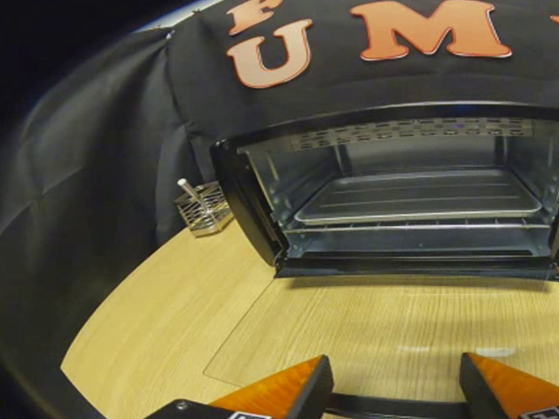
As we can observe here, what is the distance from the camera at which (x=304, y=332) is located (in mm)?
233

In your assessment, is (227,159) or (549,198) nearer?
(549,198)

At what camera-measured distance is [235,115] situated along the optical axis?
895mm

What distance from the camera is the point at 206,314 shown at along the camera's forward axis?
0.323 m

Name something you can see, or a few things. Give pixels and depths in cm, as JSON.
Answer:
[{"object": "metal tray", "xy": [418, 197], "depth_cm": 27.0}]

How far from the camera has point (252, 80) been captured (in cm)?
79.6

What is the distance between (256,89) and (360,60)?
31.4cm

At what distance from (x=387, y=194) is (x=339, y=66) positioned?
54.1 centimetres

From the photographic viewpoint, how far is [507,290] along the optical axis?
0.177 m

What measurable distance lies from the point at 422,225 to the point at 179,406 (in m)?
0.235

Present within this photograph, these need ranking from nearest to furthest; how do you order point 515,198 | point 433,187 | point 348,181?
point 515,198 → point 433,187 → point 348,181

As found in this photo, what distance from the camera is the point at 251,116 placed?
865mm

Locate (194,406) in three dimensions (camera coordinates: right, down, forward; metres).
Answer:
(-0.042, 0.077, 0.083)

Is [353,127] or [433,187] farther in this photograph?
[433,187]

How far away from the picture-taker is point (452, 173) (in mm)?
312

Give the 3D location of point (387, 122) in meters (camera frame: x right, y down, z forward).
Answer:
(0.072, -0.075, 0.194)

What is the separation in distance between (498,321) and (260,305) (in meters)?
0.234

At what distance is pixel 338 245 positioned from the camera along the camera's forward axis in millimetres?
280
